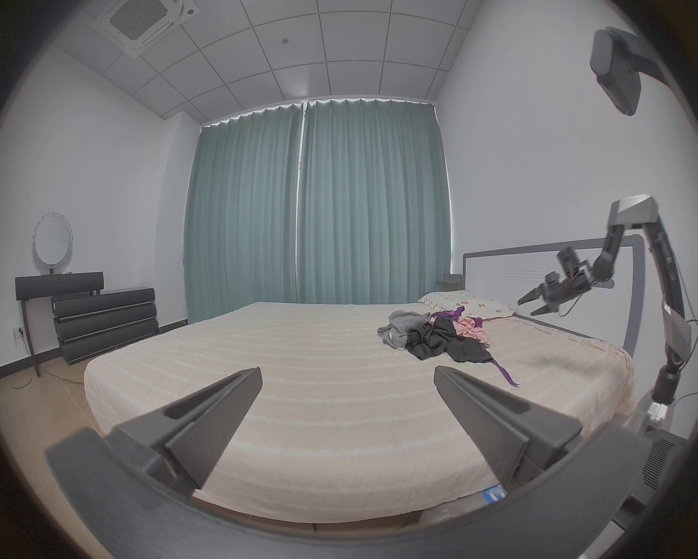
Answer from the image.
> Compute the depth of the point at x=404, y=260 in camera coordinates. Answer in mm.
Roughly 1965 millimetres from the viewpoint.
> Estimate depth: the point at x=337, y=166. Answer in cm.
It's about 190.8 centimetres away.
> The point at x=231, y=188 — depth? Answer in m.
Maybe 1.952 metres.
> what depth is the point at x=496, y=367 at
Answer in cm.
Roughly 47.9 centimetres from the viewpoint.
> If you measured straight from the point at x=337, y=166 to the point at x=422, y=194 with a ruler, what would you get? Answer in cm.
It comes to 100.0 centimetres.
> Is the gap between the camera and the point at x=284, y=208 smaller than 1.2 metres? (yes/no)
No.
